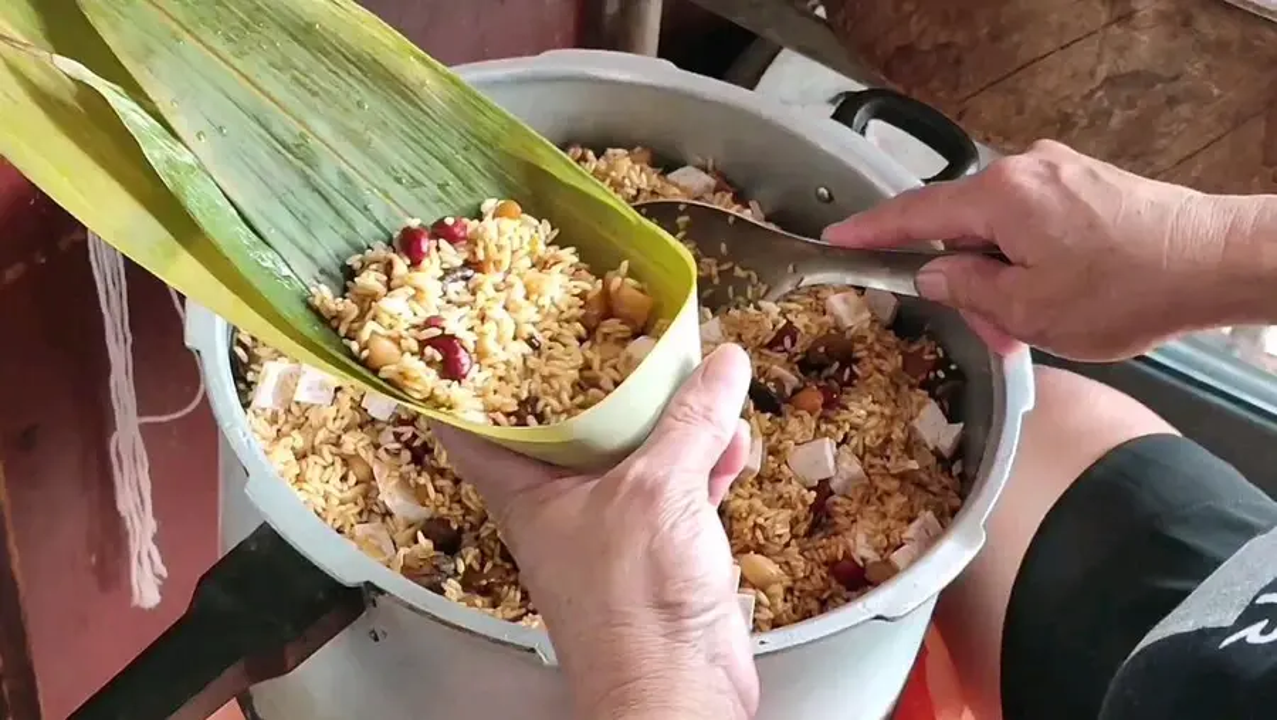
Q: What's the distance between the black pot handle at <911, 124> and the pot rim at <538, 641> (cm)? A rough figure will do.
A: 31
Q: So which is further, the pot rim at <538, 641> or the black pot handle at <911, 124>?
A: black pot handle
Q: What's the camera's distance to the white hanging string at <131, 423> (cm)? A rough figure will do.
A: 89
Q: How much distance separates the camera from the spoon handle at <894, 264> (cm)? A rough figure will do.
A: 81
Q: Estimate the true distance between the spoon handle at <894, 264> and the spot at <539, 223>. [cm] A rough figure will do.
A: 14
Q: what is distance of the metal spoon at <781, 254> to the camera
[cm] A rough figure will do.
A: 84
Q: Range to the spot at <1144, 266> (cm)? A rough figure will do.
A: 77
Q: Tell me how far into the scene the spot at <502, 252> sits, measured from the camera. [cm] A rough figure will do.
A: 76
